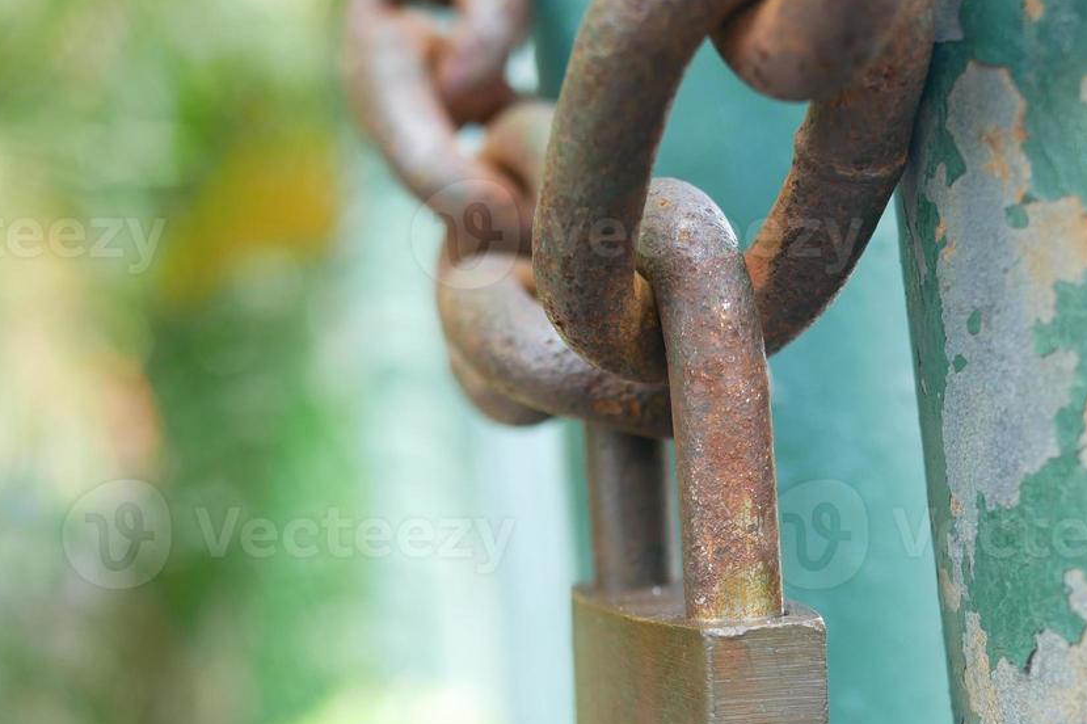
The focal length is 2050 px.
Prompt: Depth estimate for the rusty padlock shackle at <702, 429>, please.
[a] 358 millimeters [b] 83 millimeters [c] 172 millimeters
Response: c

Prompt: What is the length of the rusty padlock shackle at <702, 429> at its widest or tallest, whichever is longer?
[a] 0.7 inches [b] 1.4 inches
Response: b

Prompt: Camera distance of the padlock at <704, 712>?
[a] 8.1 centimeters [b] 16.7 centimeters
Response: b

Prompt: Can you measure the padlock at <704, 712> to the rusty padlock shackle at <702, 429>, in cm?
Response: 2.4 centimeters.

